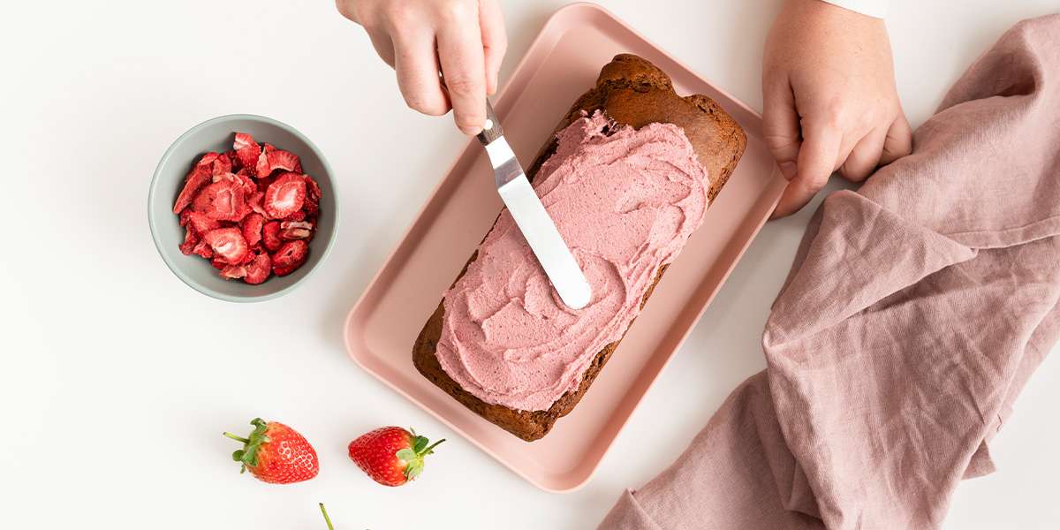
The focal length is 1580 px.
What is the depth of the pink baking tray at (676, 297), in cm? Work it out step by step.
Endpoints: (692, 70), (449, 427)
Actual size ~ 26.9 cm
Apparent size = sqrt((692 - 449)**2 + (427 - 70)**2) = 432 px
Distance from the camera = focal length * actual size / apparent size = 1580 * 26.9 / 432 = 98.4 cm
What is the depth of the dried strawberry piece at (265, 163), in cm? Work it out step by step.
Endpoints: (272, 145), (258, 179)
Actual size ~ 2.2 cm
Apparent size = sqrt((272 - 258)**2 + (179 - 145)**2) = 37 px
Distance from the camera = focal length * actual size / apparent size = 1580 * 2.2 / 37 = 93.9 cm
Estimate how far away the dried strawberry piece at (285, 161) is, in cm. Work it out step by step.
Endpoints: (266, 159), (300, 161)
Actual size ~ 2.0 cm
Apparent size = sqrt((300 - 266)**2 + (161 - 159)**2) = 34 px
Distance from the camera = focal length * actual size / apparent size = 1580 * 2.0 / 34 = 92.9 cm
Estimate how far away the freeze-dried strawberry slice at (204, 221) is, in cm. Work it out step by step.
Endpoints: (186, 211), (218, 228)
Actual size ~ 2.2 cm
Apparent size = sqrt((218 - 186)**2 + (228 - 211)**2) = 36 px
Distance from the camera = focal length * actual size / apparent size = 1580 * 2.2 / 36 = 96.6 cm
